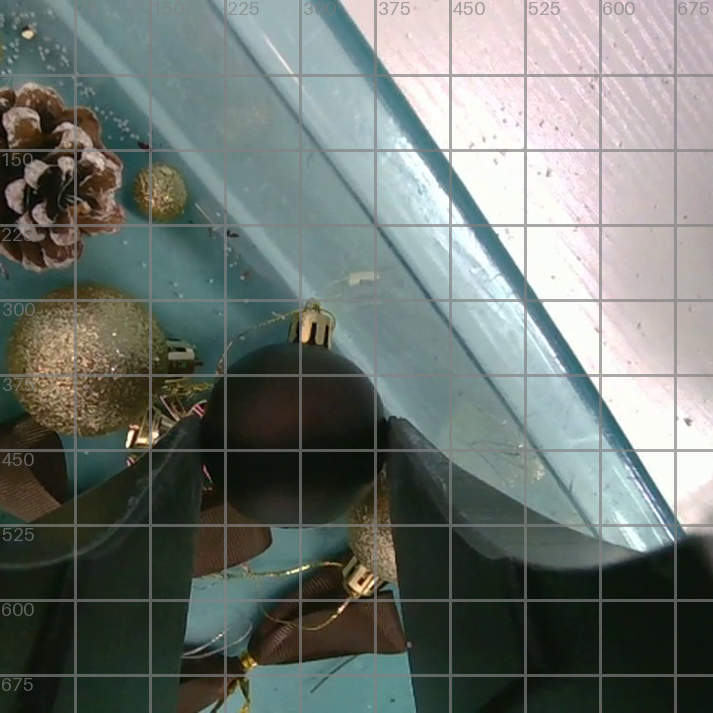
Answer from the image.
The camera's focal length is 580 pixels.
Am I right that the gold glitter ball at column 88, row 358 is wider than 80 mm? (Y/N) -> N.
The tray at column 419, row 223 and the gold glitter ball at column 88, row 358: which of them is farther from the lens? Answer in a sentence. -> It would be the tray.
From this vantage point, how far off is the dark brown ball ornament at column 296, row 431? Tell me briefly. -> Approximately 130 mm.
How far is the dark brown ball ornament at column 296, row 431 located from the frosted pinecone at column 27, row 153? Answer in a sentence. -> That's roughly 82 mm.
